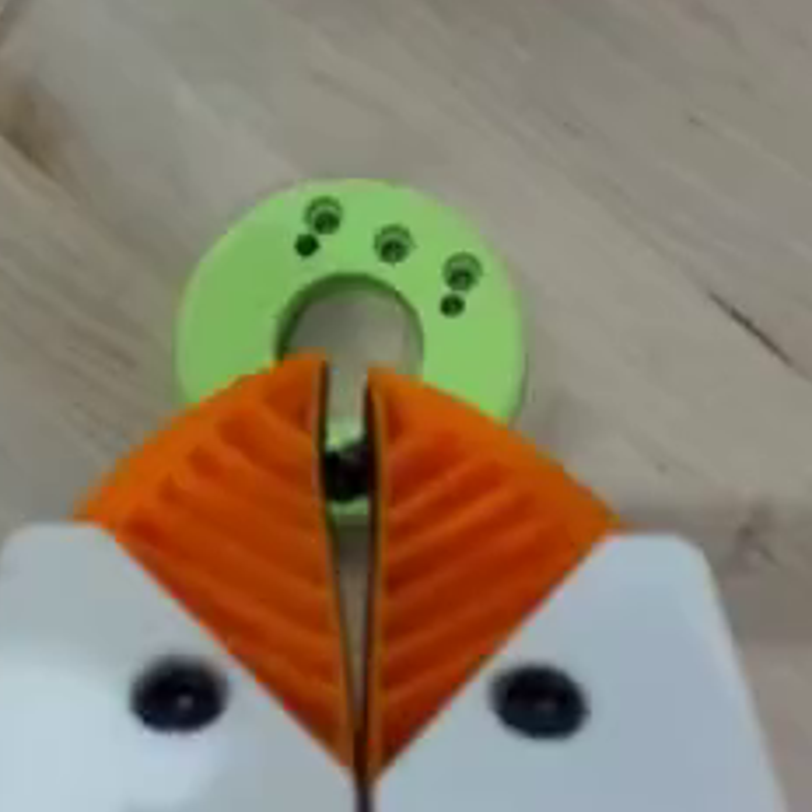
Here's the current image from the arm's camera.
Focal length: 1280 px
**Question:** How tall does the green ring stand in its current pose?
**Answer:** approximately 20 mm

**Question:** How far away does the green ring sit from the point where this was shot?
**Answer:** approximately 328 mm

